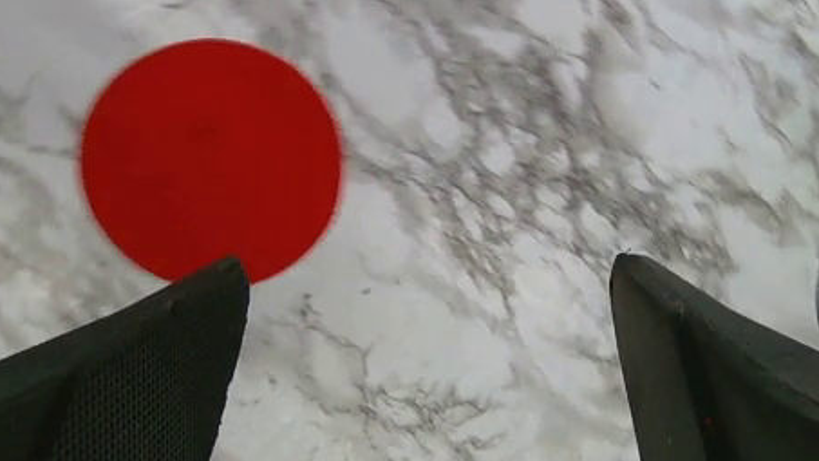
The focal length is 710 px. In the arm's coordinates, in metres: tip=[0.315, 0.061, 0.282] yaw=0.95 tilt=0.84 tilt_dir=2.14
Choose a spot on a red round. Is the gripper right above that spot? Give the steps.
Red round: pixel (210, 158)
Where the gripper would land: (322, 204)
Offset right in the picture ≈ -0.036 m
Offset up in the picture ≈ 0.017 m
Picture right, in the arm's axes = (cos(yaw), sin(yaw)) = (cos(0.95), sin(0.95)) = (0.582, 0.813)
Picture up, in the arm's axes = (-sin(yaw), cos(yaw)) = (-0.813, 0.582)
Move = offset right × picture right + offset up × picture up = -0.036 × (0.582, 0.813) + 0.017 × (-0.813, 0.582) = (-0.035, -0.019) m
New position = tip + move = (0.315, 0.061) + (-0.035, -0.019) = (0.280, 0.042) m
Distance to move = √((-0.035)² + (-0.019)²) = 0.040 m
Lined up (within 0.02 m)? 0.040 ≥ 0.02, so no
